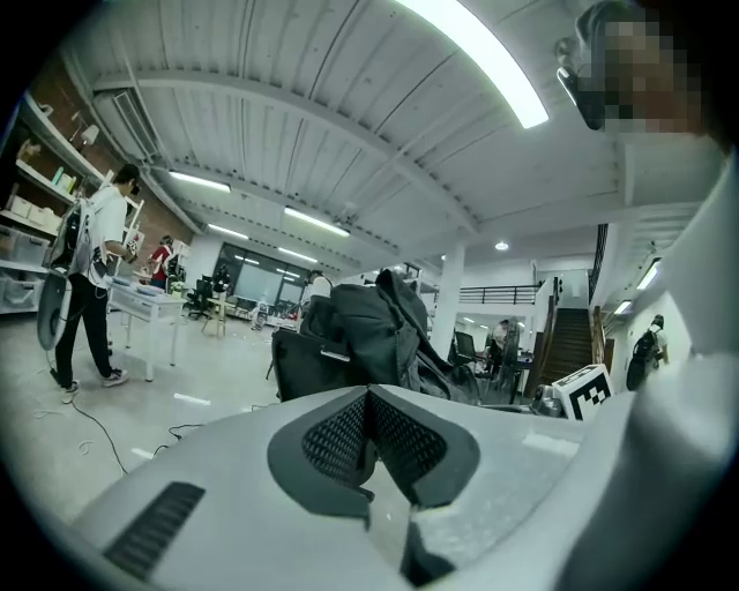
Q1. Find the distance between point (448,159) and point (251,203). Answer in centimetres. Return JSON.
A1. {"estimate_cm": 384}

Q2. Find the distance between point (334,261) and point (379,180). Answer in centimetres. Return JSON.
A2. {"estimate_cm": 340}

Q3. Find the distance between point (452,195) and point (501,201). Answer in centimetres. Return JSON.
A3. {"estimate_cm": 66}

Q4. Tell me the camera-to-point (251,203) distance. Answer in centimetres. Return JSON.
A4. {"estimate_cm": 313}

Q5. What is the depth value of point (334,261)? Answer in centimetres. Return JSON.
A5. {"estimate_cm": 523}

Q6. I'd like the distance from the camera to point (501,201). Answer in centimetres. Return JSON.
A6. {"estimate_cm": 175}

